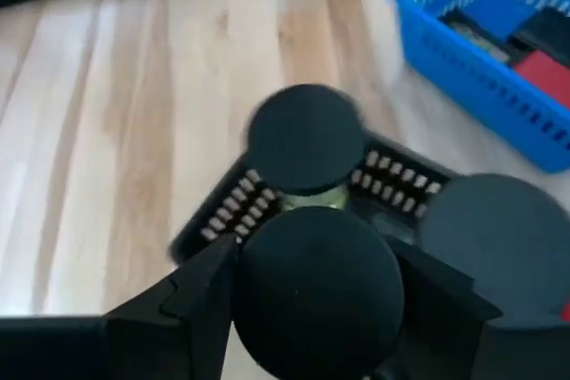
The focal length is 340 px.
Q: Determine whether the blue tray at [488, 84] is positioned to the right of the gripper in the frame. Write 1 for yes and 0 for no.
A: 1
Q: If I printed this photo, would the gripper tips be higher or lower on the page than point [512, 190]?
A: Lower.
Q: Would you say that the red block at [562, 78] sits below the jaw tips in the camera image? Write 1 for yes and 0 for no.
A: 0.
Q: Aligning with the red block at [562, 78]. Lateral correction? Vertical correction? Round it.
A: Right: 0.16 m, up: 0.05 m.
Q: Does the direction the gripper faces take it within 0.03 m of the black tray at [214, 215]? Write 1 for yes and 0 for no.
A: 0
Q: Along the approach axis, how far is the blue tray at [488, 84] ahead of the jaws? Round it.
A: 0.11 m.
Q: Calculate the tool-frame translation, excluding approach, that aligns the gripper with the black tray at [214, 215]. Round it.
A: Left: 0.04 m, down: 0.02 m.
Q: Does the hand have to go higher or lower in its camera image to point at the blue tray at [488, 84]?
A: Up.
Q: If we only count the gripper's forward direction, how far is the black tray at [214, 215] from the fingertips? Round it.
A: 0.07 m.
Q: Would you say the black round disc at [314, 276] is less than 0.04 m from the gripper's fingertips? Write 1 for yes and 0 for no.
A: 1
